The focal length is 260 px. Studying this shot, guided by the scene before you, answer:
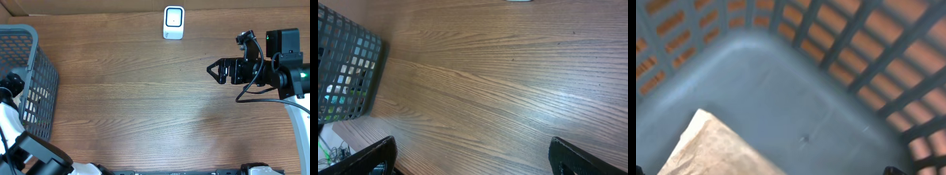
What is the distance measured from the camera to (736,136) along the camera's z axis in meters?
0.225

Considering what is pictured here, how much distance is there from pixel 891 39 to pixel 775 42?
0.113 meters

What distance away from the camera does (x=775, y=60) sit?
267mm

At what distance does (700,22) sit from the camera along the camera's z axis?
0.211 m

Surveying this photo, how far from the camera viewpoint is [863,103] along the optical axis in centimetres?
25.8

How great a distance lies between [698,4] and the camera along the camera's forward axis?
0.195 m

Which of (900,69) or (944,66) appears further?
(900,69)

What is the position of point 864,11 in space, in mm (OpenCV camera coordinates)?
(52, -54, 192)

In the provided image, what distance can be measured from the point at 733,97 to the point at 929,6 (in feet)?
0.554

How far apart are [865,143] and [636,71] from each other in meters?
0.210

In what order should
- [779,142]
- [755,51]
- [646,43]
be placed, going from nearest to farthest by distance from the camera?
[646,43], [779,142], [755,51]

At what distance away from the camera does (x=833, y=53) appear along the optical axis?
23.7cm

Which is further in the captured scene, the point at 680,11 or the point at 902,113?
the point at 902,113

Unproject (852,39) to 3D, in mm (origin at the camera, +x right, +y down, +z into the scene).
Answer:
(49, -38, 215)

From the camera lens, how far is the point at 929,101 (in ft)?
0.702

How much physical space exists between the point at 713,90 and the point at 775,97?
6.1cm

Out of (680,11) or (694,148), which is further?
(694,148)

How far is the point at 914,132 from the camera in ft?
0.788

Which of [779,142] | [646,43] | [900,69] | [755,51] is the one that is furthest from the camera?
[755,51]

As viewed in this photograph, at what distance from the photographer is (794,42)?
256mm

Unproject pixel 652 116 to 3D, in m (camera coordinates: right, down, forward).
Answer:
(-0.124, 0.026, 0.217)

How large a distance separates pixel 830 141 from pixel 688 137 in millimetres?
129

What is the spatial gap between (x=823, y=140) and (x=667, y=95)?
0.151 meters
